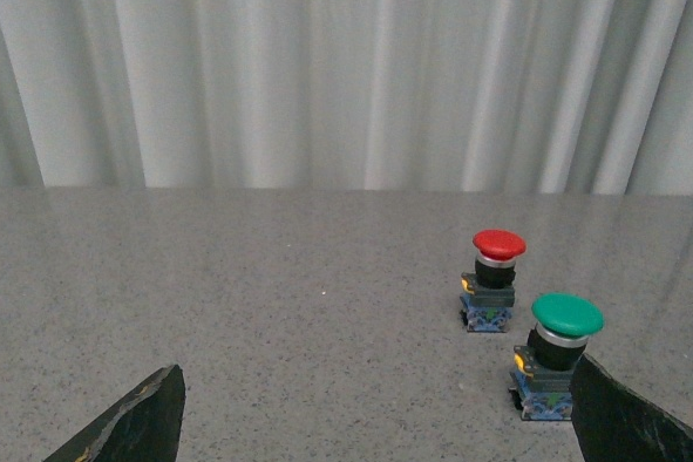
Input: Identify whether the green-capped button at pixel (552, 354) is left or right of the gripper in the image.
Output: Right
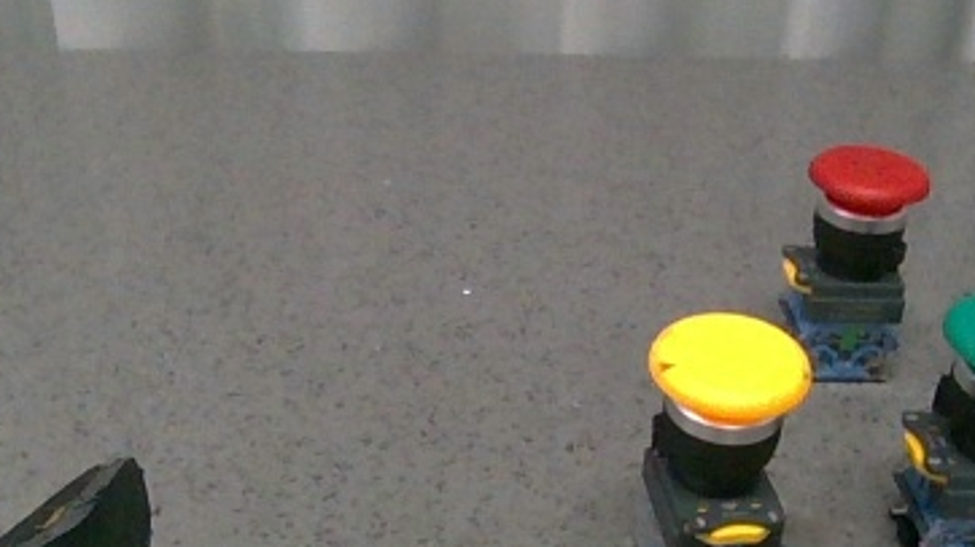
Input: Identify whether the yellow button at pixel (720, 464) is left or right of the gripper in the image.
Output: Right
